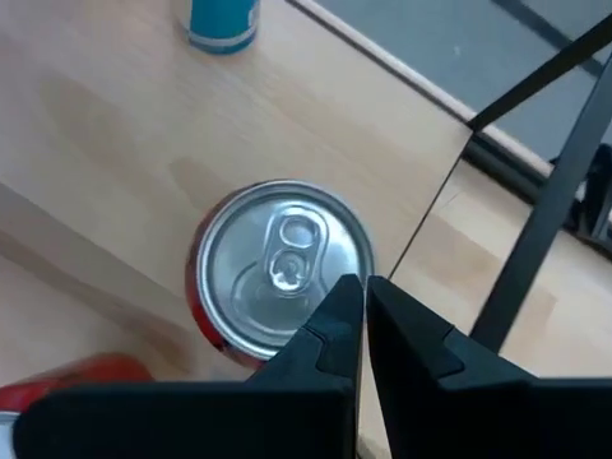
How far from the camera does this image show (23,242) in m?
0.277

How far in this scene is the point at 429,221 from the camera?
31.0cm

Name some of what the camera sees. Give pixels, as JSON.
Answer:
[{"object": "thin rod", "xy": [443, 185]}]

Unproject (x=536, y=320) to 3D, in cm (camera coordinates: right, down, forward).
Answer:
(17.6, 7.0, 30.5)

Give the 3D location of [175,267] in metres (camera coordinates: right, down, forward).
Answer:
(-0.073, 0.021, 0.240)

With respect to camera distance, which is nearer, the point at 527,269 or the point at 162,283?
the point at 527,269

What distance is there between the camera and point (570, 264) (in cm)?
31.5

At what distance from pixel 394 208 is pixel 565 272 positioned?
0.165 meters

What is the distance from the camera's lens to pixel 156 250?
24.1 cm

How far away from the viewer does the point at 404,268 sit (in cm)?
30.2

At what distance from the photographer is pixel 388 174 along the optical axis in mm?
265

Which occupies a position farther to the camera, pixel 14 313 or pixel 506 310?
pixel 14 313

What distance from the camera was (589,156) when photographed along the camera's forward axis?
0.429 ft

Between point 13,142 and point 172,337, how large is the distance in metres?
0.147

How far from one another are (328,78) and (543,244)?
189mm

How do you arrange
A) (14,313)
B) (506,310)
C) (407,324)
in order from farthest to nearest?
(14,313) > (506,310) > (407,324)

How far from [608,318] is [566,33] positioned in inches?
57.81

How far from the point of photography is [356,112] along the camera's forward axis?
0.882 feet
